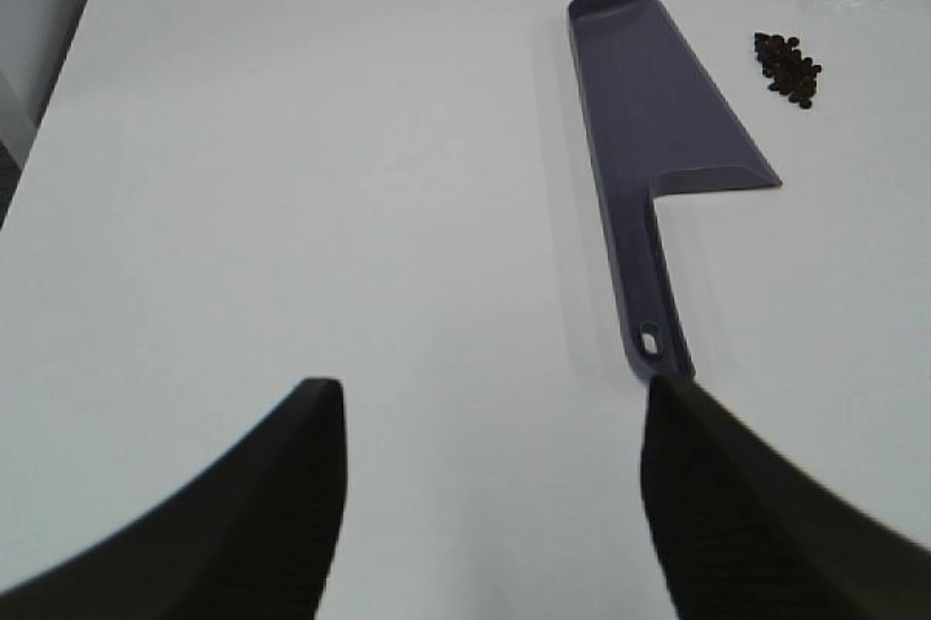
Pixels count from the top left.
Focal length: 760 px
<question>How far off is the grey-purple dustpan at pixel column 658, row 110 from the hand's fingertips?
Options: 43.7 centimeters | 26.8 centimeters</question>
<answer>43.7 centimeters</answer>
